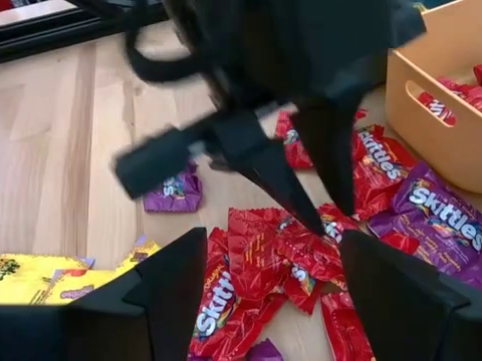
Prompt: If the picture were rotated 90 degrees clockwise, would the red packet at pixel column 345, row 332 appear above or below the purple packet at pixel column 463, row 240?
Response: Above.

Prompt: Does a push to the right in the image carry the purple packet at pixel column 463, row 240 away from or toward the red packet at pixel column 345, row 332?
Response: Away from.

